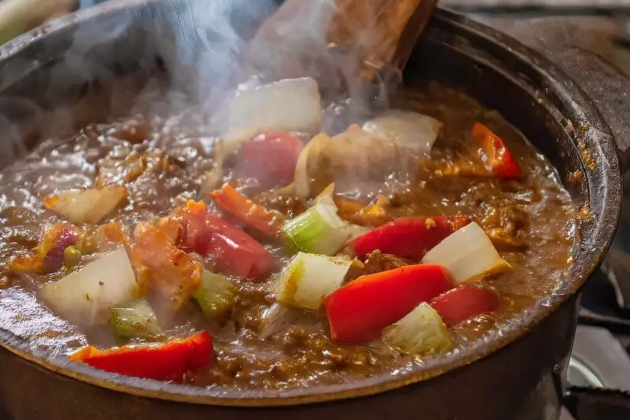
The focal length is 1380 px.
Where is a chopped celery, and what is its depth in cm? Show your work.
Position in the image: (418, 333)
Edges: (381, 334), (448, 332)
Span in the image = √((448 - 381)² + (334 - 332)²) = 67 px
Actual span ≈ 2.2 cm
Depth = focal length · actual span / span in the image = 1380 · 2.2 / 67 = 45.3 cm
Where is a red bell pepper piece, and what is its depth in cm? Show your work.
Position in the image: (151, 358)
Edges: (68, 358), (211, 354)
Span in the image = √((211 - 68)² + (358 - 354)²) = 143 px
Actual span ≈ 4.6 cm
Depth = focal length · actual span / span in the image = 1380 · 4.6 / 143 = 44.4 cm
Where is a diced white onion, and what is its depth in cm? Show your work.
Position in the image: (92, 288)
Edges: (51, 310), (132, 269)
Span in the image = √((132 - 51)² + (310 - 269)²) = 91 px
Actual span ≈ 3.1 cm
Depth = focal length · actual span / span in the image = 1380 · 3.1 / 91 = 47.0 cm
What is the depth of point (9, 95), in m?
0.553
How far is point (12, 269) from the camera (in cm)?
49.5
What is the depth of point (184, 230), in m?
0.505
